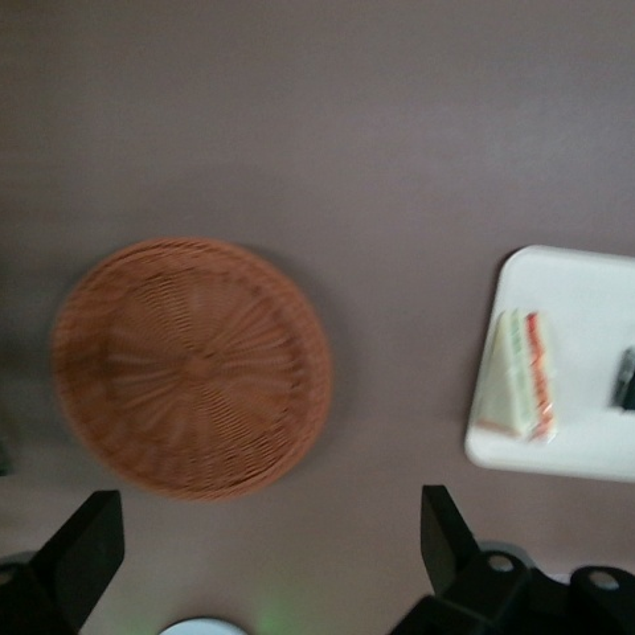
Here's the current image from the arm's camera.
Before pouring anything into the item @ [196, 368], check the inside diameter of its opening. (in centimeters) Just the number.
27
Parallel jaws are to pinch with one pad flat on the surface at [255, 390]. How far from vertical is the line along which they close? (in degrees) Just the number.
0
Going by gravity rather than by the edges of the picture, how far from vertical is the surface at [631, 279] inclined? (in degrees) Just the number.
90
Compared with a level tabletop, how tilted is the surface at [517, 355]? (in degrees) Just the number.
5
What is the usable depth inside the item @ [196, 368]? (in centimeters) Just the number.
4
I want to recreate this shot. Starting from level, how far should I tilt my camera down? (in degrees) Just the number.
76
